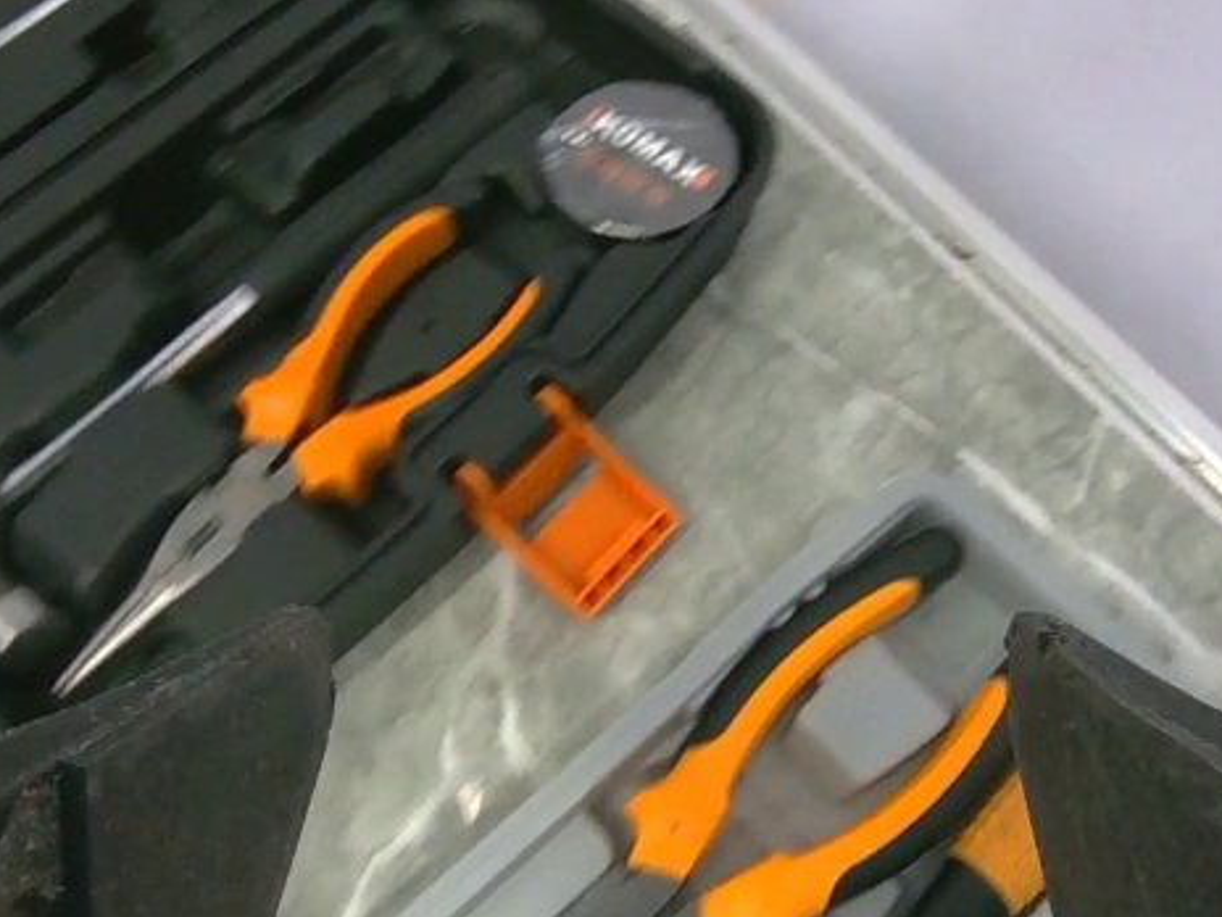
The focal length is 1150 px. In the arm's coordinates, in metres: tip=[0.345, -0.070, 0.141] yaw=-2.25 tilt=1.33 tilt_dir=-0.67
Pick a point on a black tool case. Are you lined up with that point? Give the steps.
Black tool case: pixel (296, 88)
Where the gripper would land if lowered vertically: (693, 803)
Offset right in the image: about -0.117 m
Offset up in the image: about 0.200 m
Image right, in the arm's axes = (cos(yaw), sin(yaw)) = (cos(-2.25), sin(-2.25)) = (-0.628, -0.778)
Image up, in the arm's axes = (-sin(yaw), cos(yaw)) = (0.778, -0.628)
Move = offset right * image right + offset up * image up = -0.117 * (-0.628, -0.778) + 0.200 * (0.778, -0.628) = (0.229, -0.035) m
Target = tip + move = (0.345, -0.070) + (0.229, -0.035) = (0.574, -0.105) m
Distance to move = sqrt(0.229^2 + (-0.035)^2) = 0.232 m
Lined up (within 0.02 m)? 0.232 >= 0.02, so no
